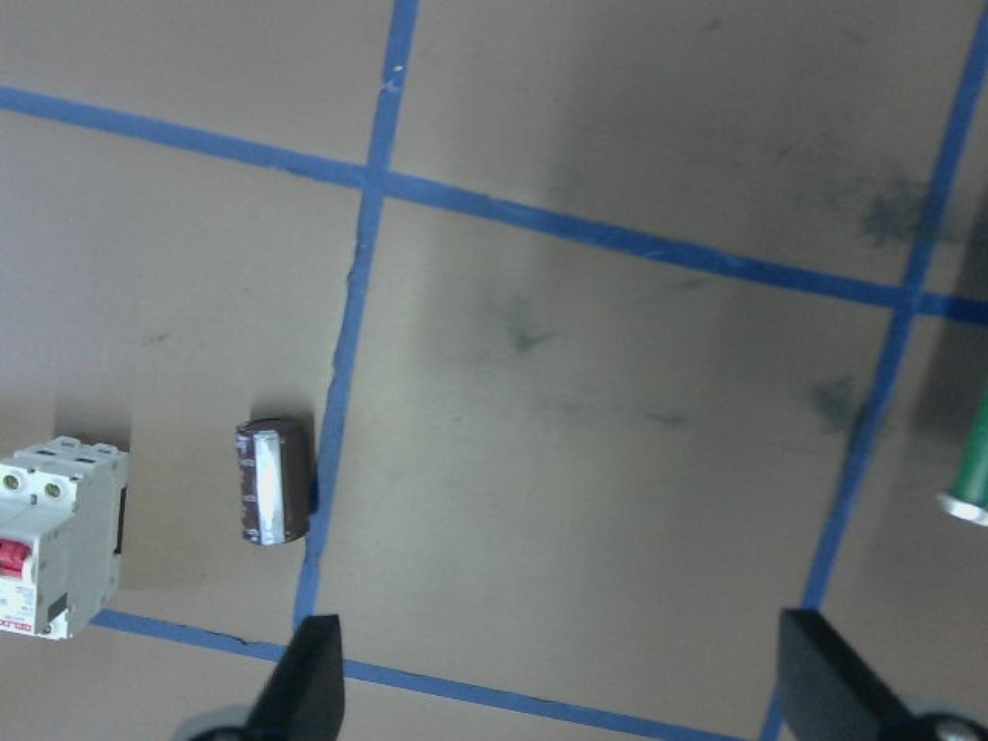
| fingertip approach distance the capacitor at (272, 446) (centimeters) | 16.3 |
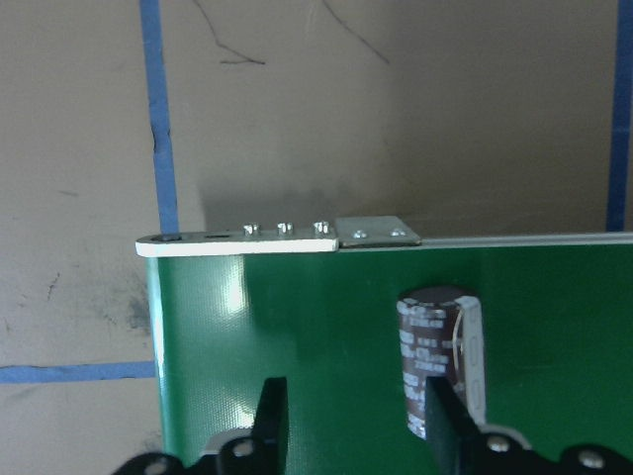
| fingertip approach distance the capacitor at (440, 317) (centimeters) | 1.6 |
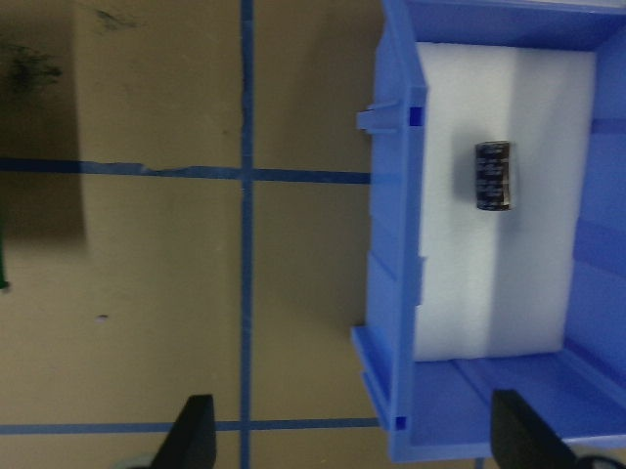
| fingertip approach distance the capacitor at (492, 153) (centimeters) | 21.0 |
